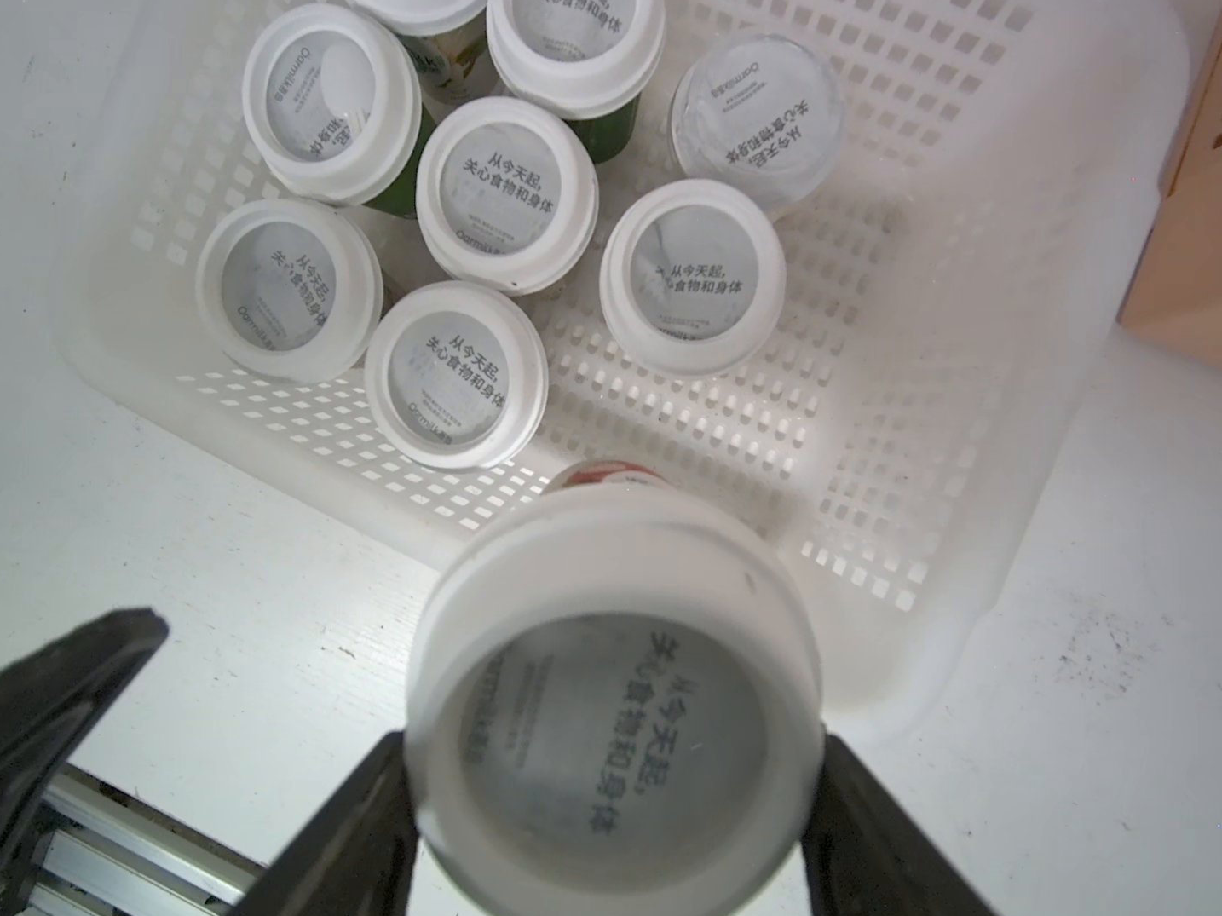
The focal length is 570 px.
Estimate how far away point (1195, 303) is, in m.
0.241
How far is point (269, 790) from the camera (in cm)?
30.8
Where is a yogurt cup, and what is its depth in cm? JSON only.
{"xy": [506, 172], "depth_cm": 23.2}
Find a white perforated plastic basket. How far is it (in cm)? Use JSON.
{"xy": [876, 442], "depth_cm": 25.6}
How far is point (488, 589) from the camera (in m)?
0.082
